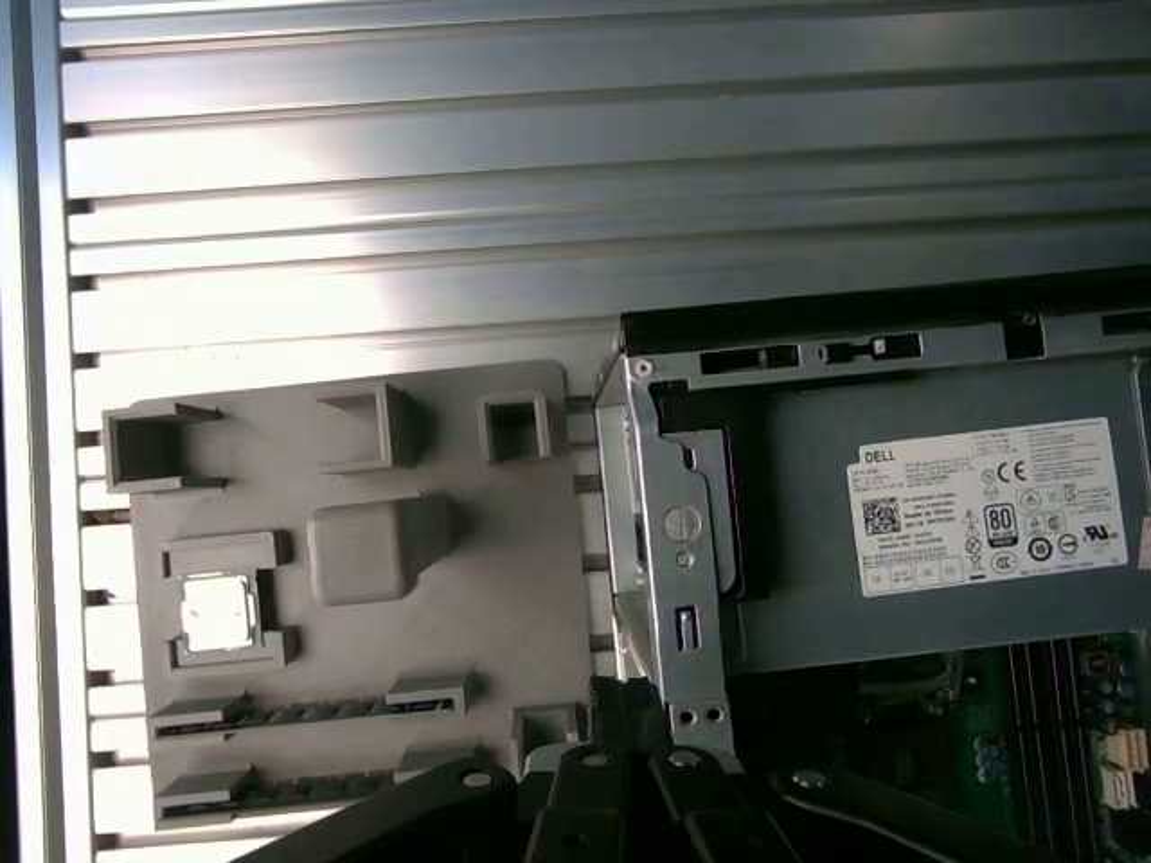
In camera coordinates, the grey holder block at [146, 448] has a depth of 33.0 centimetres.
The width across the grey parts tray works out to 21.7 centimetres.
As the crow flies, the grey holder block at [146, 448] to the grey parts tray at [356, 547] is 18.3 centimetres.
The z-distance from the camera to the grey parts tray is 21.0 centimetres.
